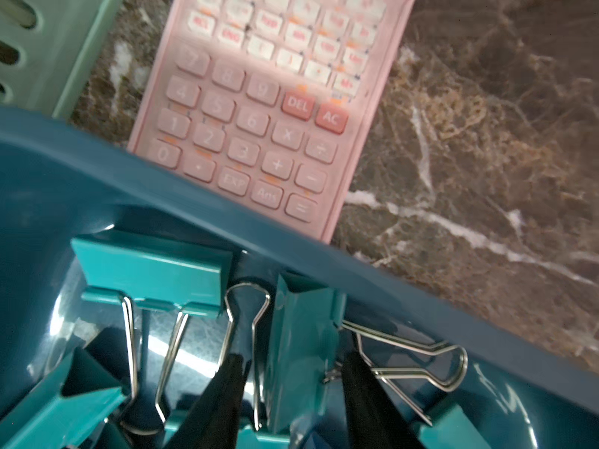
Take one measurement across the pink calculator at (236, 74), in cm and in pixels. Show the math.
Physical size ≈ 7.9 cm
Edges: (159, 47), (371, 121)
Size in the image = √((371 - 159)² + (121 - 47)²) = 225 px
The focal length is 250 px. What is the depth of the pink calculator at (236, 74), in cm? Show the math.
Depth = focal length × physical size / size in the image = 250 × 7.9 / 225 = 8.8 cm
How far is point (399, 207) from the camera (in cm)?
10.9
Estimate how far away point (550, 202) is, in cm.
11.1
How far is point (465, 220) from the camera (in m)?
0.11
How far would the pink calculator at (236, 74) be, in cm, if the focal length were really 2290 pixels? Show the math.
Depth = focal length × physical size / size in the image = 2290 × 7.9 / 225 = 80.4 cm
